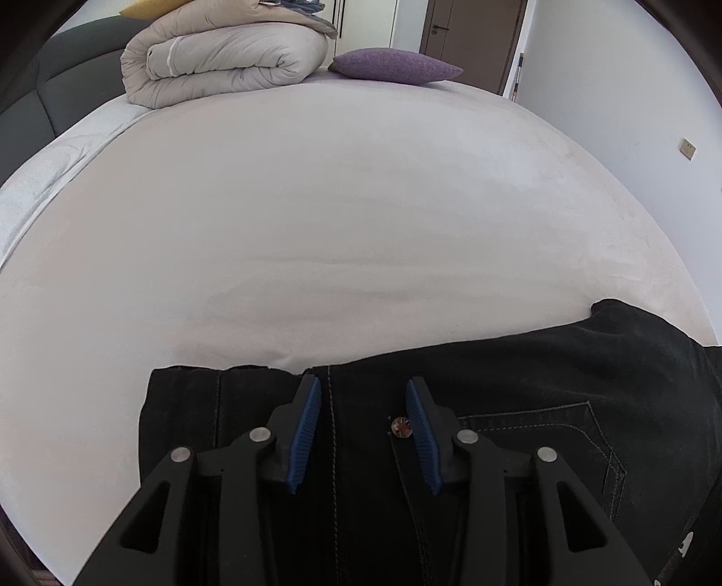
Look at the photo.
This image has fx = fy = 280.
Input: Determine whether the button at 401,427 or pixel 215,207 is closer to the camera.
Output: button at 401,427
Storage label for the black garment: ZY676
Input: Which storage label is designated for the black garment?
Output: ZY676
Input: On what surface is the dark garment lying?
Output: The dark garment is lying on a bed covered with a pale sheet.
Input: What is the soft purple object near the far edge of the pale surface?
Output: A purple pillow
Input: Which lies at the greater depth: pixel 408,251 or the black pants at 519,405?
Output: pixel 408,251
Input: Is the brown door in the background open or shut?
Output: The brown door appears to be shut.
